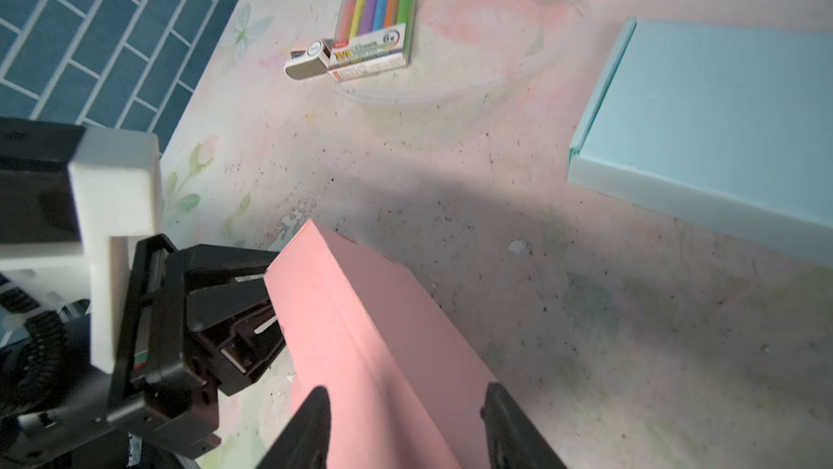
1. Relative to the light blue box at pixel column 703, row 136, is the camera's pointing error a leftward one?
Yes
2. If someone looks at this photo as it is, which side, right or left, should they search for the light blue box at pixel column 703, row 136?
Right
